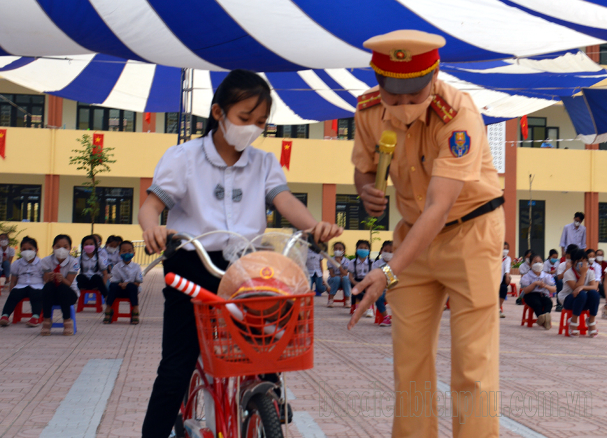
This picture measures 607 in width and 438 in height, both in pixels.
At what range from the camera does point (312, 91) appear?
11828 millimetres

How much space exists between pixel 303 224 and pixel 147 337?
18.5ft

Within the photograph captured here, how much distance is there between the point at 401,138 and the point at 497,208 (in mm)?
519

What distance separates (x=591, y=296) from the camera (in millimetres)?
8711

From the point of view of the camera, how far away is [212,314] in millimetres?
1975

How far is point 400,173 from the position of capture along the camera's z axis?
9.19 ft

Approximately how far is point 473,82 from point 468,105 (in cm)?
821

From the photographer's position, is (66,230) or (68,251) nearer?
(68,251)

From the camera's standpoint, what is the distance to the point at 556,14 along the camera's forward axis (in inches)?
256

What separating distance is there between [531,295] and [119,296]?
5709 mm

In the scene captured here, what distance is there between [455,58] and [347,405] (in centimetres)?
418

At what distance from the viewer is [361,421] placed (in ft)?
13.6

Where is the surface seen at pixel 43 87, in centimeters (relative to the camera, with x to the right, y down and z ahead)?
(-430, -216, 1120)

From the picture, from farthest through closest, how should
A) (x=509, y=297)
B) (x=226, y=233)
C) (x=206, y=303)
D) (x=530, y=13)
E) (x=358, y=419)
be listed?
(x=509, y=297)
(x=530, y=13)
(x=358, y=419)
(x=226, y=233)
(x=206, y=303)

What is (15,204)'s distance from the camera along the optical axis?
901 inches

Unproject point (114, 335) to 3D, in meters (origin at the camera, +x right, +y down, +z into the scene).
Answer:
(-2.24, 1.38, 8.04)

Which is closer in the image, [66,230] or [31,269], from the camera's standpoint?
[31,269]

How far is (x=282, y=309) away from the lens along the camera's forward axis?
1.97 meters

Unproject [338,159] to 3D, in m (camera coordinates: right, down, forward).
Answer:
(1.19, -2.03, 23.19)

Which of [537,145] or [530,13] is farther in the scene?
[537,145]

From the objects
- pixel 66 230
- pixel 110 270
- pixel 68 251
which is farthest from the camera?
pixel 66 230

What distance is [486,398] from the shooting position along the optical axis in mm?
2652

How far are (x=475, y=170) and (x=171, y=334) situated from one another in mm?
1312
